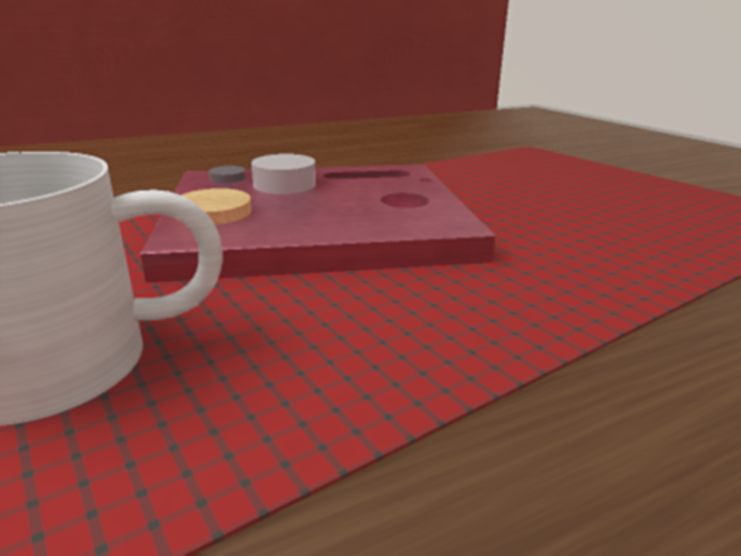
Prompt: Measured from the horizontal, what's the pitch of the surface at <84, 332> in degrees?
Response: 90 deg

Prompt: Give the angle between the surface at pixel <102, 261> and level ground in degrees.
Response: 90 deg

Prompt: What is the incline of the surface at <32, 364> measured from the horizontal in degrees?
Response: 90 deg

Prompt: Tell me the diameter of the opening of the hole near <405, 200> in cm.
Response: 3.6cm

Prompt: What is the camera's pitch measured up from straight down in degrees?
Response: 64 deg

